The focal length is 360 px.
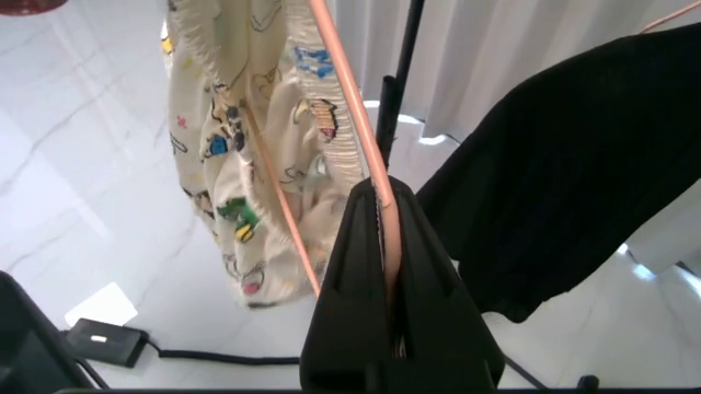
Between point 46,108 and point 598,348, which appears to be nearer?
point 598,348

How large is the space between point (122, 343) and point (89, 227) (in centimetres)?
45.4

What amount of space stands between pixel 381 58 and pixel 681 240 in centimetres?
120.5

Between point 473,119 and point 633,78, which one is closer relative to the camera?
point 633,78

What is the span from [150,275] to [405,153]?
1073 mm

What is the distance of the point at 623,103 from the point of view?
0.42 m

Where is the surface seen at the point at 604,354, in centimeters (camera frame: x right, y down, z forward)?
(78.3, 48.2, 106.3)

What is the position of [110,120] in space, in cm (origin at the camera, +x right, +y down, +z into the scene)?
(-102.5, -32.7, 150.2)

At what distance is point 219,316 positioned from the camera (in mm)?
1062

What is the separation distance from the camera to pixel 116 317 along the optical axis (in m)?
1.02

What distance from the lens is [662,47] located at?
0.38m

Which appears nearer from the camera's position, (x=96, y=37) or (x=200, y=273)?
(x=200, y=273)

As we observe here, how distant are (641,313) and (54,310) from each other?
181.6cm

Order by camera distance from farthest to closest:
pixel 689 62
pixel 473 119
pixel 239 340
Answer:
pixel 473 119 > pixel 239 340 > pixel 689 62

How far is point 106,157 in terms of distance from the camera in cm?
137.5

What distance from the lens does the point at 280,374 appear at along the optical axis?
98.7cm

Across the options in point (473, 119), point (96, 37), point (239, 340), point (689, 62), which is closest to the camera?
point (689, 62)

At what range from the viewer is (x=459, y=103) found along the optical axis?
1.36 meters

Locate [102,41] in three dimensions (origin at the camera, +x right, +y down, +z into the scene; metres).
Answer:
(-1.313, -0.833, 1.859)

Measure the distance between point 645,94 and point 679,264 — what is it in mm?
1171

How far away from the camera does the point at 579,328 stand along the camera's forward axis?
3.627 feet

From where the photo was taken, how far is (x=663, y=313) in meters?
1.13

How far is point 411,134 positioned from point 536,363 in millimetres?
985
